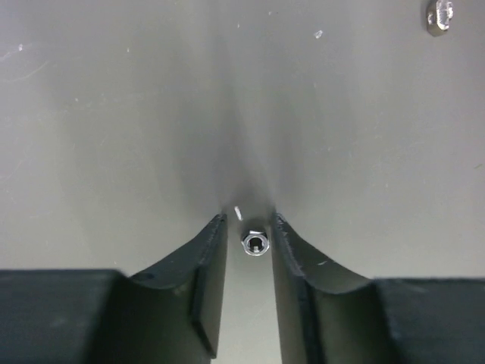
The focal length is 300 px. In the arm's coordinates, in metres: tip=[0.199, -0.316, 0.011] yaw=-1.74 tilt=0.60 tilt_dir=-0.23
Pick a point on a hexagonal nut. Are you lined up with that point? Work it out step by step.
Hexagonal nut: at (433, 15)
Spot straight below the gripper: (248, 219)
Offset right in the image: about 0.078 m
Offset up in the image: about 0.091 m
Image right, in the arm's axes = (cos(yaw), sin(yaw)) = (cos(-1.74), sin(-1.74)) = (-0.168, -0.986)
Image up, in the arm's axes = (-sin(yaw), cos(yaw)) = (0.986, -0.168)
Move = offset right * image right + offset up * image up = 0.078 * (-0.168, -0.986) + 0.091 * (0.986, -0.168) = (0.077, -0.092) m
Target = tip + move = (0.199, -0.316) + (0.077, -0.092) = (0.276, -0.408) m
Length of the move = sqrt(0.077^2 + (-0.092)^2) = 0.120 m
Lined up (within 0.02 m)? 0.120 >= 0.02, so no
